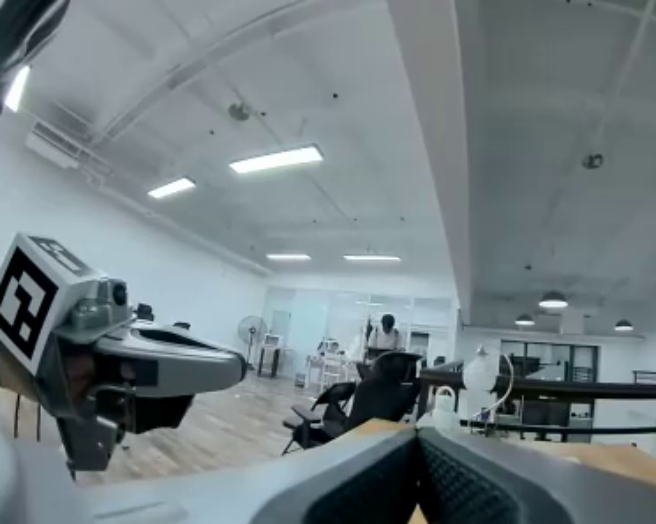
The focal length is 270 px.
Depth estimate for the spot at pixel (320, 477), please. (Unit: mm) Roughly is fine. About 65mm
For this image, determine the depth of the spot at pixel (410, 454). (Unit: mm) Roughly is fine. About 84mm
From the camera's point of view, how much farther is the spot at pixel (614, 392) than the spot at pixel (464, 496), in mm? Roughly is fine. About 445mm
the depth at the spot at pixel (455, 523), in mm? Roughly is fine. About 57mm
